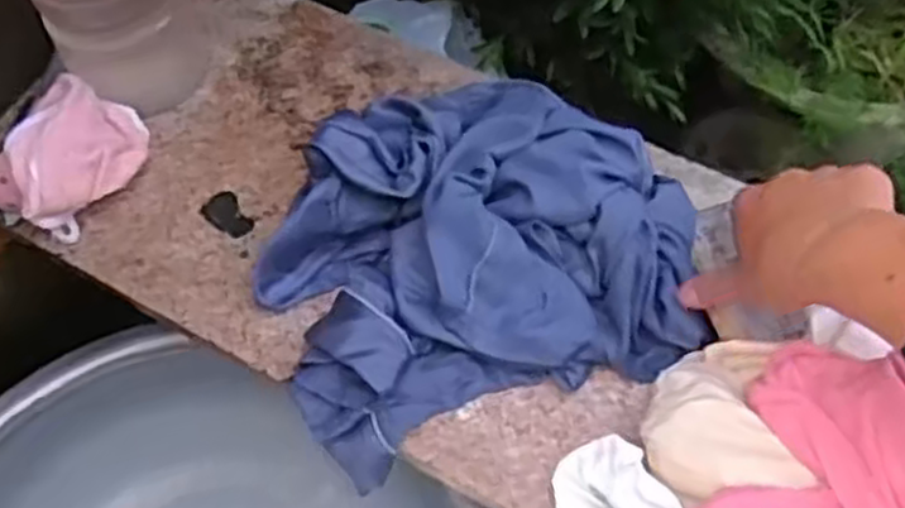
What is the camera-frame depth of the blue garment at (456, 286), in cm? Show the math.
Edge pixels: (291, 379), (696, 222)
Actual span parallel to the image plane ≈ 28.6 cm
Span in the image = √((696 − 291)² + (379 − 222)²) = 434 px
Focal length ≈ 940 px
Distance from the camera = focal length × actual span / span in the image = 940 × 28.6 / 434 = 61.9 cm
